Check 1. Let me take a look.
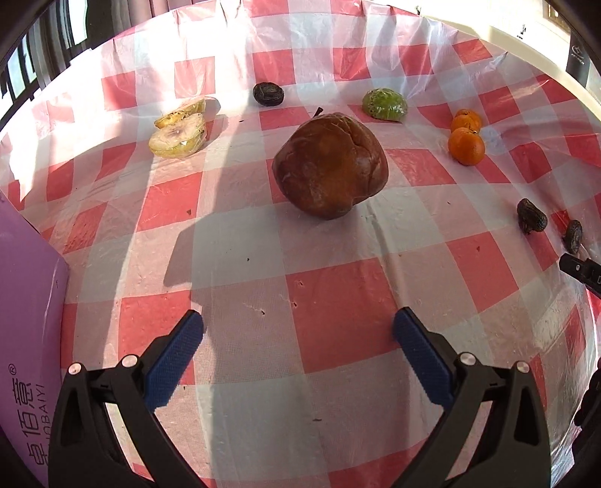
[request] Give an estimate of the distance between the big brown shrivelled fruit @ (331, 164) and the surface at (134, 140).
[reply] 28.6 centimetres
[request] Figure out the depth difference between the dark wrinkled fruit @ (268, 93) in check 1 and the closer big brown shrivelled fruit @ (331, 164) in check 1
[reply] 13.3 centimetres
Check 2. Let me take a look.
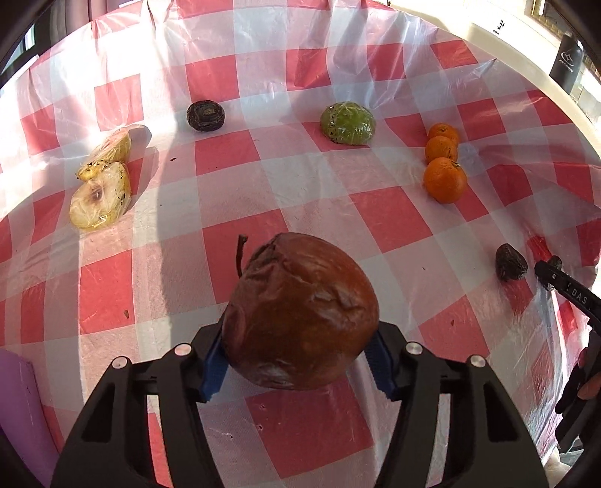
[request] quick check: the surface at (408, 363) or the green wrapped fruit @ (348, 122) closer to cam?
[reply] the surface at (408, 363)
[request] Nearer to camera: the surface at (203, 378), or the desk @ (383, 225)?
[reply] the surface at (203, 378)
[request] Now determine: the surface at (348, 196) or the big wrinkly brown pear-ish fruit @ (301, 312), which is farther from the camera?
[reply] the surface at (348, 196)
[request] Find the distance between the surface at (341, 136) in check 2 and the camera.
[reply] 20.6 centimetres
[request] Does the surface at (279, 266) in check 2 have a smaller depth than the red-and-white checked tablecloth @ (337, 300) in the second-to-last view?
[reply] yes
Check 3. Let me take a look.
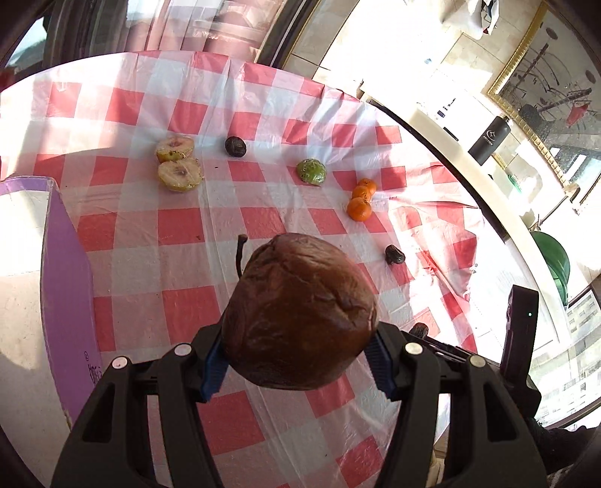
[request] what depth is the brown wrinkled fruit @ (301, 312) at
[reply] 7.0 centimetres
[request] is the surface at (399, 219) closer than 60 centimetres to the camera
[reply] yes
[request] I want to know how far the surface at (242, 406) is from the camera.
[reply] 17.0 centimetres
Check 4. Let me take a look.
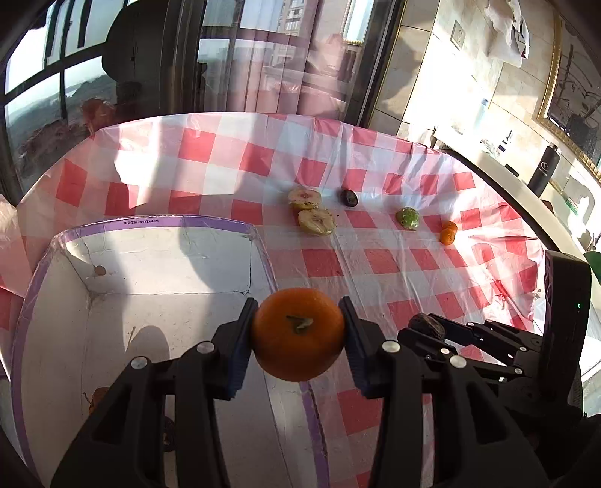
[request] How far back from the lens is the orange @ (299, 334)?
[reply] 8.6 centimetres
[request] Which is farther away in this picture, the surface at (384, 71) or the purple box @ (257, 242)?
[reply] the surface at (384, 71)
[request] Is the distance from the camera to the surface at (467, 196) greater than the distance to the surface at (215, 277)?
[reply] yes
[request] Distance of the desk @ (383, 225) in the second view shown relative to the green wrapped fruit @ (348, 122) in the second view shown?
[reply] 11.1 centimetres
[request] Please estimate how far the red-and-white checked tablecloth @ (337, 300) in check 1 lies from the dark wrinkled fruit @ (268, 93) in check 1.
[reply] 25.8 centimetres
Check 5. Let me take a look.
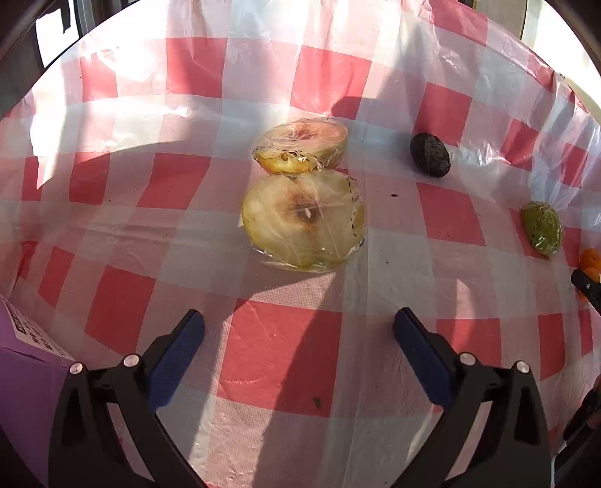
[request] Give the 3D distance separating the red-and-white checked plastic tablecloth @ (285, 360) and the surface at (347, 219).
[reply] 7.6 centimetres
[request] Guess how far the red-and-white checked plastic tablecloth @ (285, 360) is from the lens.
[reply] 10.4 centimetres
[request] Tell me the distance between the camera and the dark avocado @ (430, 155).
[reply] 15.7 centimetres
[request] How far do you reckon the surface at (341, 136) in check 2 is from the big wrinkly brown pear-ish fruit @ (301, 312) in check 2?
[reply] 19.1 centimetres
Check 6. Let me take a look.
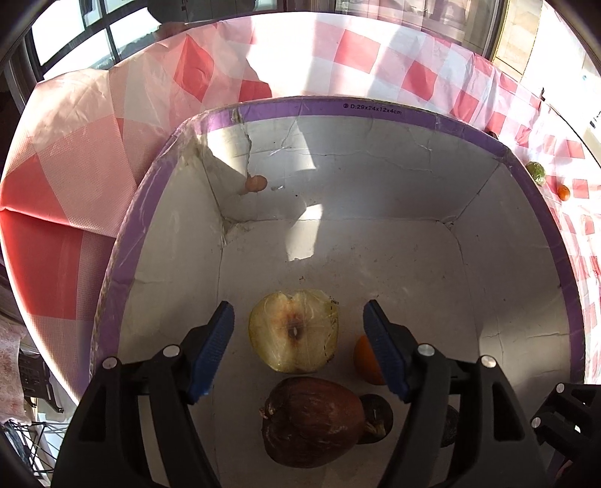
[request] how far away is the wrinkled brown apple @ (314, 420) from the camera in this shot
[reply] 9.4 centimetres
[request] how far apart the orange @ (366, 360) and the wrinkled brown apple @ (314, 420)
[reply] 5.6 centimetres
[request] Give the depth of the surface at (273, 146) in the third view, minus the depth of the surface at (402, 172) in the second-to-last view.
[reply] 25.1 centimetres
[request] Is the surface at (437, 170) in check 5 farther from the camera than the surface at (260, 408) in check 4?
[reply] no
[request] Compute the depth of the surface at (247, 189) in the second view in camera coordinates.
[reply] 17.0 centimetres
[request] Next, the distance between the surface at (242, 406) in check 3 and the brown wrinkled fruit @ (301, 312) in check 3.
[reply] 16.9 centimetres
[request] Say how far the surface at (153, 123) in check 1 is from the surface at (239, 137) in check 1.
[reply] 14.4 centimetres
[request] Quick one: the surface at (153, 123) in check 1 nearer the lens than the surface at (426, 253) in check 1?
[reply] no
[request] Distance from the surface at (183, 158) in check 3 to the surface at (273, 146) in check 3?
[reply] 19.6 centimetres
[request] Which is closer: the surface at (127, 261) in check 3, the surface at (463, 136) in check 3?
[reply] the surface at (127, 261) in check 3
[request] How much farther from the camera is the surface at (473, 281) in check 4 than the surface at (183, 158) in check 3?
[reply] 12.8 centimetres
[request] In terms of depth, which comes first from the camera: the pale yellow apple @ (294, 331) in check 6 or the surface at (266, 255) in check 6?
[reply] the pale yellow apple @ (294, 331) in check 6
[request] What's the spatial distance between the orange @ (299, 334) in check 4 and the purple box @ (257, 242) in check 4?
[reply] 13.2 centimetres
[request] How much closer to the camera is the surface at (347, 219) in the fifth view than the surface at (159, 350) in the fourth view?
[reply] 10.2 centimetres
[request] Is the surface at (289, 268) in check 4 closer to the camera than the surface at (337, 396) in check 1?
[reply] no
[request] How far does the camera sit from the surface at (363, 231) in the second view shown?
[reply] 16.1 centimetres
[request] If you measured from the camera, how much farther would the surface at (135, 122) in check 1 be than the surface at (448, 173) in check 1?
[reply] 3.8 centimetres
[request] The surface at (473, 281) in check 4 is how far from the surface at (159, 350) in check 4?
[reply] 58.2 centimetres
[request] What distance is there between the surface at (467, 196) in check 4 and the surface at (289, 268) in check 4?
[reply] 49.0 centimetres
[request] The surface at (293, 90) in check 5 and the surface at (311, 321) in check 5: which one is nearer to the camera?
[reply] the surface at (311, 321) in check 5
